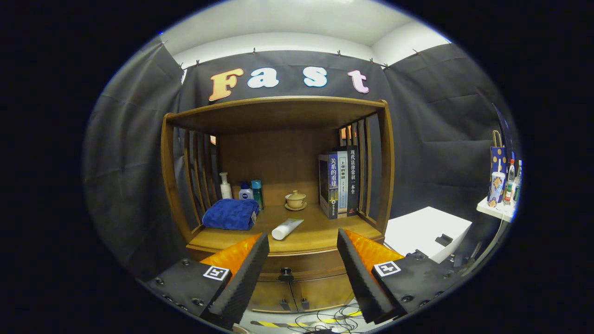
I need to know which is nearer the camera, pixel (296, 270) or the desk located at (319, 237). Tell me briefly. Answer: Looks like pixel (296, 270).
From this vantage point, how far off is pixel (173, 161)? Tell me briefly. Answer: I'd estimate 32.8 cm.
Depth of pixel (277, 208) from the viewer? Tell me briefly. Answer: It's 71.3 cm away.
